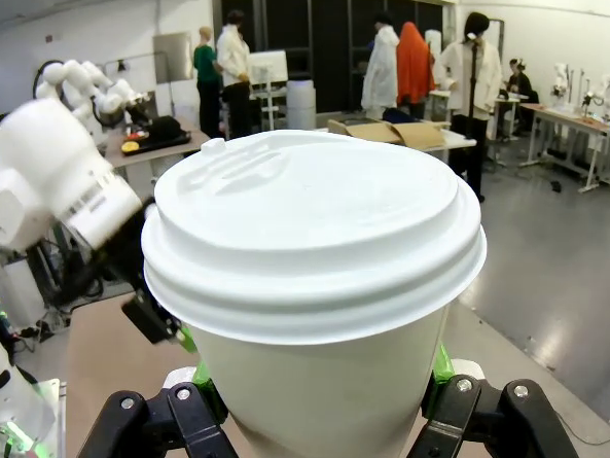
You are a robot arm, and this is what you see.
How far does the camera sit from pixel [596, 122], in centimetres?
About 335.0 centimetres from the camera.
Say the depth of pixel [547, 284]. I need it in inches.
It's 85.8 inches away.
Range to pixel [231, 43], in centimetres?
Roughly 371.4 centimetres from the viewpoint.
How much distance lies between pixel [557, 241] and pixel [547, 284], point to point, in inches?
~28.3 inches
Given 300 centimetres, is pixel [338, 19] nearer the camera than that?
No
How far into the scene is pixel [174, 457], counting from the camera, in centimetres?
Approximately 44.2 centimetres.
